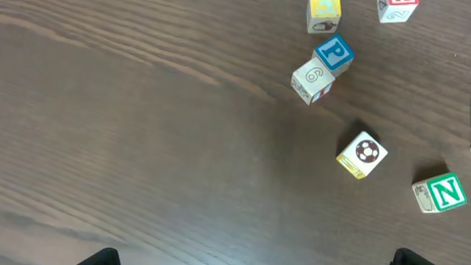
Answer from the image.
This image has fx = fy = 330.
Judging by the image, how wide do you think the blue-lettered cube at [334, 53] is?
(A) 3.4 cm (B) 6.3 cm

(A) 3.4 cm

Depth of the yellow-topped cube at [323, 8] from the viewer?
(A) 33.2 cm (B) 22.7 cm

(A) 33.2 cm

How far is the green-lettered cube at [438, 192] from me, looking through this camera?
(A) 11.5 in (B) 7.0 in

(A) 11.5 in

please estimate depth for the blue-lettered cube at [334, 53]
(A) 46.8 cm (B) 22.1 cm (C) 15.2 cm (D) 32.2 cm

(D) 32.2 cm

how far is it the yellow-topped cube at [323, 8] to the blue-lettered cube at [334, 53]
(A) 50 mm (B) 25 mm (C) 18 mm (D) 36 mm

(A) 50 mm

